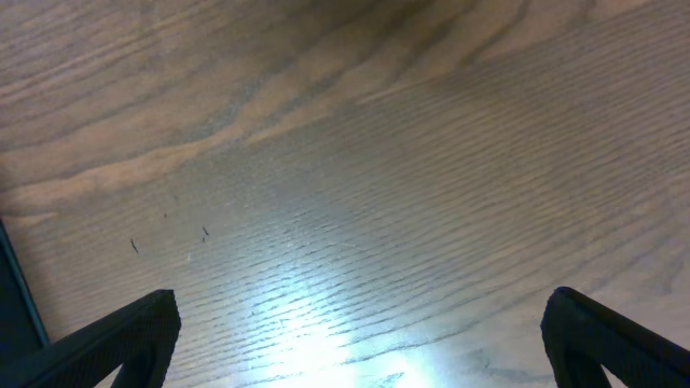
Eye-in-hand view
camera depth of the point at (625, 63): 20.6 cm
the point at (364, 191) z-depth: 22.4 cm
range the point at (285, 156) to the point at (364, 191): 5.5 cm
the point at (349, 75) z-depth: 21.4 cm
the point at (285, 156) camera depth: 22.3 cm
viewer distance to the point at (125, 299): 24.1 cm
